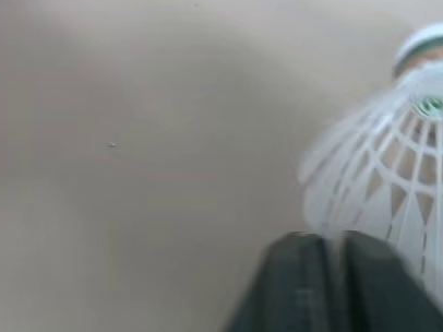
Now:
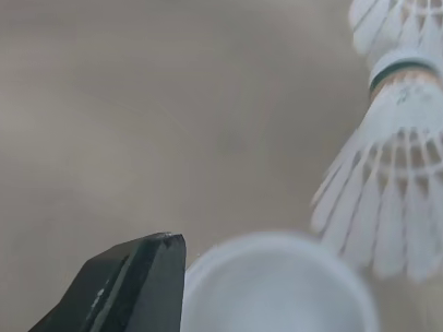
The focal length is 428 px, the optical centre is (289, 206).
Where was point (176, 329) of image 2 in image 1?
on the gripper
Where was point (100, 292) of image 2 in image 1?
on the gripper
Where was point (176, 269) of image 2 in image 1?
on the gripper
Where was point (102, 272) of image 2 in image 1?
on the gripper
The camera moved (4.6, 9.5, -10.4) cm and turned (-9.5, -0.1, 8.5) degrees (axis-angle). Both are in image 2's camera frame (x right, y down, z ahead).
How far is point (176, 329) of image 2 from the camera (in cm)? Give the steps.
In image 1: it moves with the camera, so can't triangulate
Depth by eye ≈ 9.1 cm
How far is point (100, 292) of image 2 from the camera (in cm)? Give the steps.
In image 1: it moves with the camera, so can't triangulate
Depth by eye ≈ 6.6 cm
